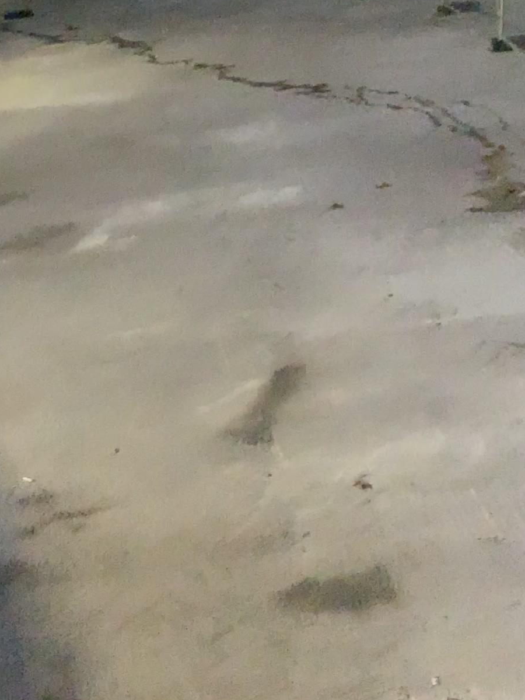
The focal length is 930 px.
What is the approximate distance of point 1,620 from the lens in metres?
3.09

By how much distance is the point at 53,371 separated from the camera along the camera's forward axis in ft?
14.9

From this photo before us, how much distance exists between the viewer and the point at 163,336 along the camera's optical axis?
4761mm

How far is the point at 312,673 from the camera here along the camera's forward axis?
2.86 meters

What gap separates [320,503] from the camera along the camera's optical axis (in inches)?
139

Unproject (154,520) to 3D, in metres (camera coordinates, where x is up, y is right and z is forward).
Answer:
(-0.63, -0.40, 3.51)

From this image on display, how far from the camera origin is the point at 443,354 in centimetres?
438

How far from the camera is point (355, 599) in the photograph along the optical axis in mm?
3103

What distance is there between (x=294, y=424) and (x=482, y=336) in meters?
1.10

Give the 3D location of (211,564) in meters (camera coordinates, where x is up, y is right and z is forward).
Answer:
(-0.73, -0.18, 3.28)

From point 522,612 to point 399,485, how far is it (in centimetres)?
70

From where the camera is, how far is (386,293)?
195 inches

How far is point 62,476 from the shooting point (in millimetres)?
3785

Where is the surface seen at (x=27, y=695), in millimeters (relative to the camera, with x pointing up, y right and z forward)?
(-1023, -699, 2831)
